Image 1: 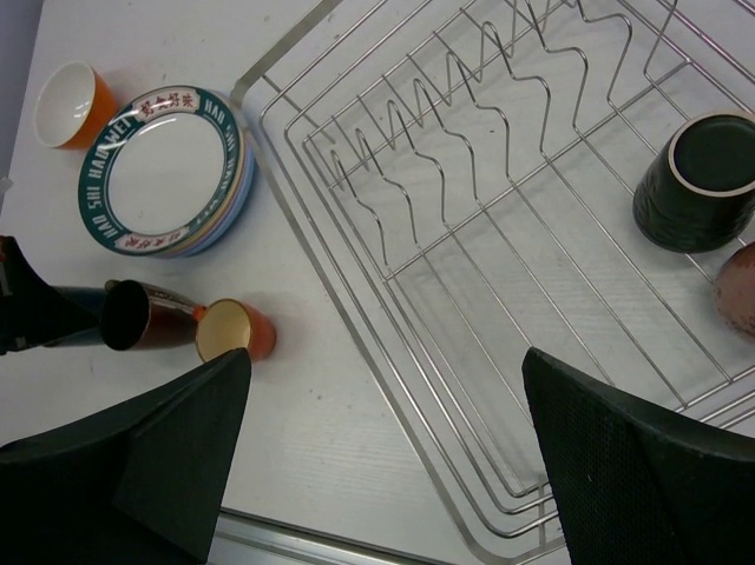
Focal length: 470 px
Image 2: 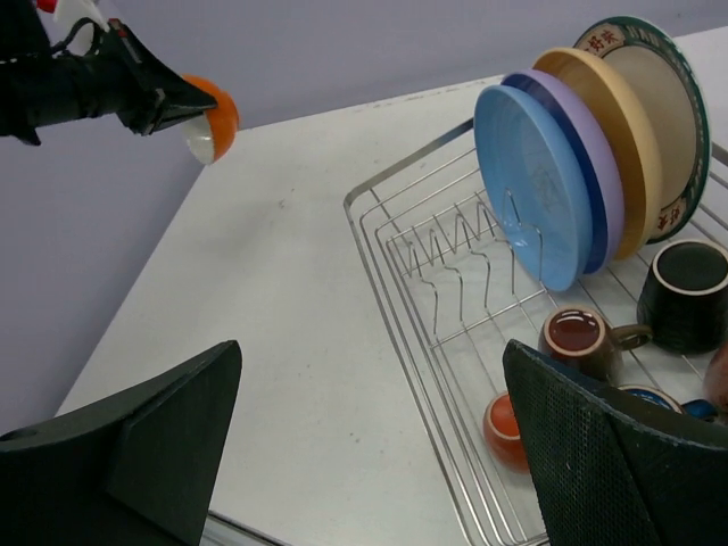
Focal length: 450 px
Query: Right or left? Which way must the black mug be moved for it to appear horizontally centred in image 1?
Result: Left
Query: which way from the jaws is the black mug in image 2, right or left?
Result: Right
